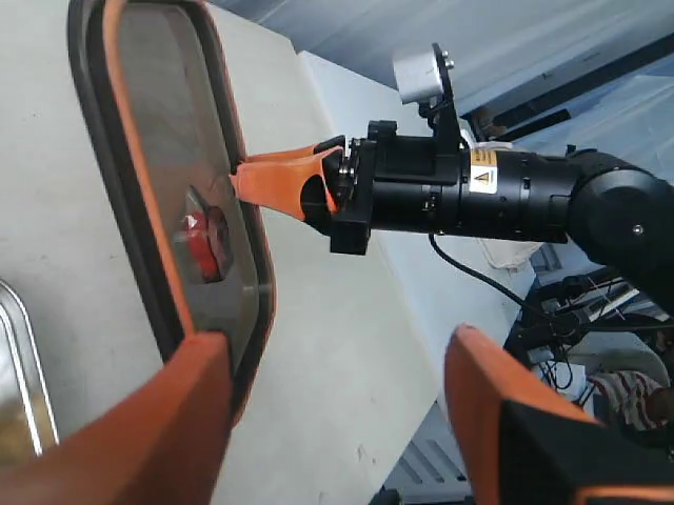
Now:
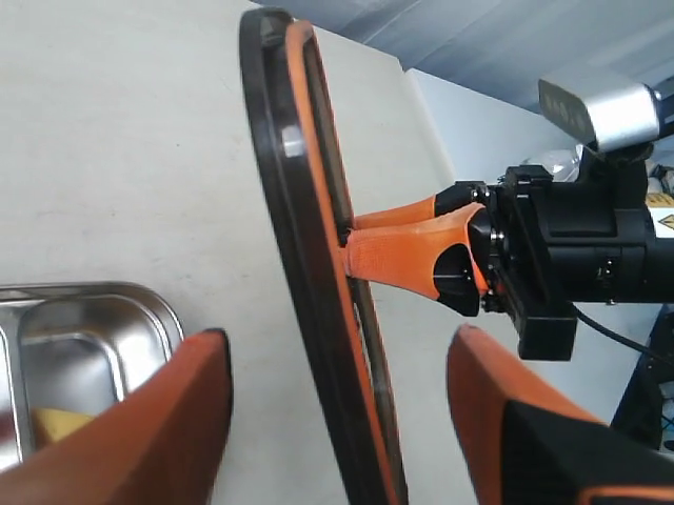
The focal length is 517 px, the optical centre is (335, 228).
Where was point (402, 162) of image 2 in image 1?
[293, 146]
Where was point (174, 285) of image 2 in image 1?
[28, 269]
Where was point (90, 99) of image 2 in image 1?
out of view
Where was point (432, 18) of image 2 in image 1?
[325, 3]
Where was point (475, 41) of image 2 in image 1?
[367, 30]
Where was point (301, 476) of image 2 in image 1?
hidden
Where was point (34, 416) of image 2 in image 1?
out of view
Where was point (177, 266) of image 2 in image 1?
[32, 248]
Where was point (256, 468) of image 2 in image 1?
hidden
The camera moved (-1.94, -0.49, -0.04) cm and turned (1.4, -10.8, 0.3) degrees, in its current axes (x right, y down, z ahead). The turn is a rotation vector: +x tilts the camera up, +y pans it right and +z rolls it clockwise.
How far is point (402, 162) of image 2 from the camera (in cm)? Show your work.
Same point in image 1: (293, 146)
Lens distortion: small
With the camera's turn undone = (293, 146) rotated by (-1.4, 10.8, -0.3) degrees = (390, 159)
Parallax in x = 390 - 402 = -12 px
Pixels from centre = 390 - 335 = 55 px
Depth = (focal length * move right - pixels from centre * move ahead) / parallax = (517 * (-1.94) - 55 * (-0.04)) / (-12) = (-1002.98 - (-2.2)) / (-12) = -1000.78 / (-12) = 83.4 cm
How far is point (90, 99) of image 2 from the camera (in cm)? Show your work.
Same point in image 1: out of view, so can't triangulate
Estimated depth: about 42.1 cm
